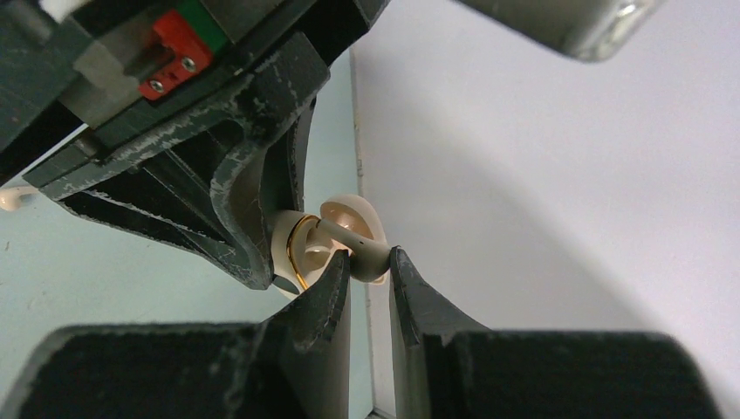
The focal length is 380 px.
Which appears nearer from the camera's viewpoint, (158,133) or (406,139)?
(158,133)

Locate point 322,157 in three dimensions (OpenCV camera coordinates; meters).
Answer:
(-0.079, -0.084, 0.586)

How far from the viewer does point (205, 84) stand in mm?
65

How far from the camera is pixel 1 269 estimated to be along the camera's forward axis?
29.8cm

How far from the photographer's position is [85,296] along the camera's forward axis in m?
0.35

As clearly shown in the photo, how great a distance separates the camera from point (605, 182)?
475mm

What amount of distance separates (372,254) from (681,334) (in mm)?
531

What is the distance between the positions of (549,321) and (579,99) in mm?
323

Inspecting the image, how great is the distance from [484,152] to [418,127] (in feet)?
0.38

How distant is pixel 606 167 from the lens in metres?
0.47

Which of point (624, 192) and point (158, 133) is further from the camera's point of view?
point (624, 192)

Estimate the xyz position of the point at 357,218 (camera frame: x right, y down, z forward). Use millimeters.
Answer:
(-6, 3, 153)

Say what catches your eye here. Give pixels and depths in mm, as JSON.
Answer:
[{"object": "wall", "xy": [566, 175], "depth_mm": 499}]

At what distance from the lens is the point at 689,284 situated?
450mm

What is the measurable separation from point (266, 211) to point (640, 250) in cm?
50.0

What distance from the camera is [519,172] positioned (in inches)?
20.98

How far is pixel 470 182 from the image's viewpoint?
578 mm
